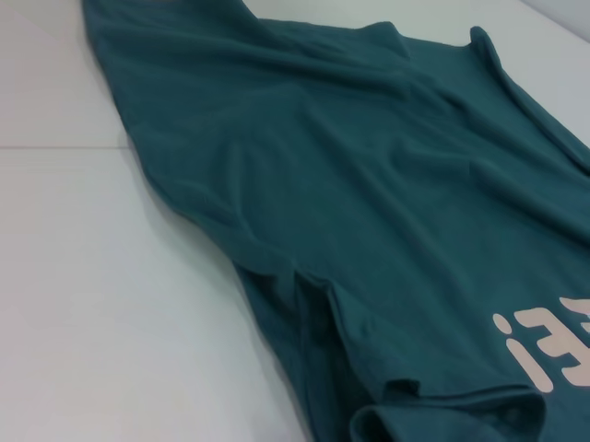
Query: Quick one: depth of pixel (123, 294)?
Result: 0.269 metres
Query: Which one is more distant from the lens: pixel (298, 330) or pixel (193, 107)?
Result: Pixel (193, 107)
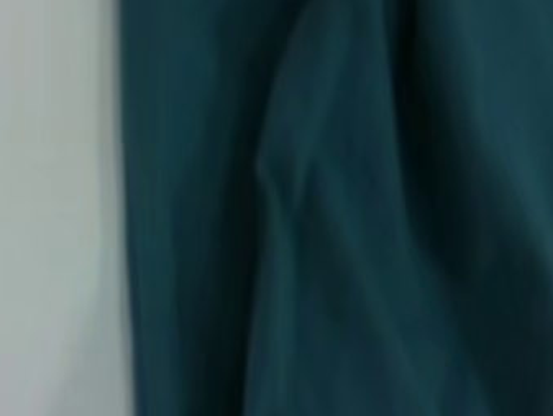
Query: Quick one: depth of pixel (0, 110)?
Result: 0.203 metres
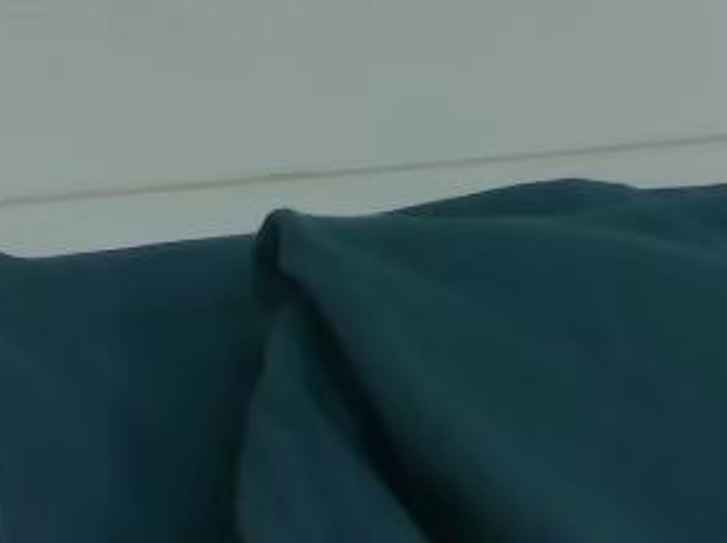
Query: Quick one: depth of pixel (294, 195)?
Result: 0.372 metres
